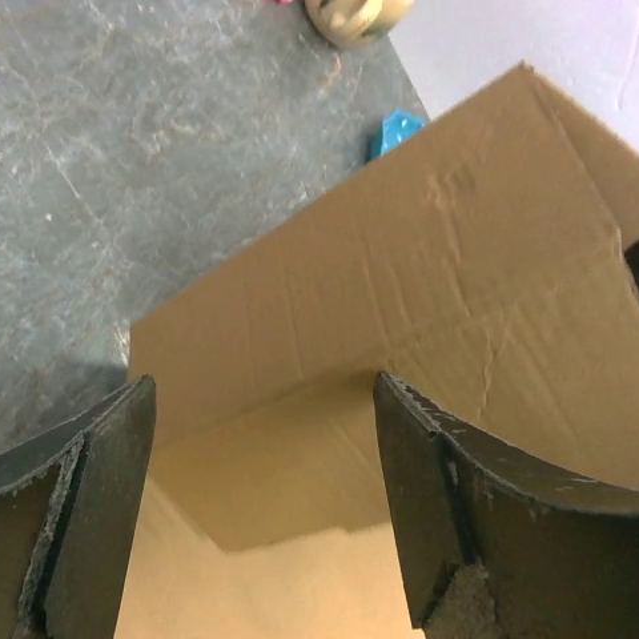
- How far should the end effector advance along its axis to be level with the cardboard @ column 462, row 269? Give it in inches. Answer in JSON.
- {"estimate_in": 0.7}
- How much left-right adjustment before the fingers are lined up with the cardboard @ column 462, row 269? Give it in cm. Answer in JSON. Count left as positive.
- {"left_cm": -5.2}
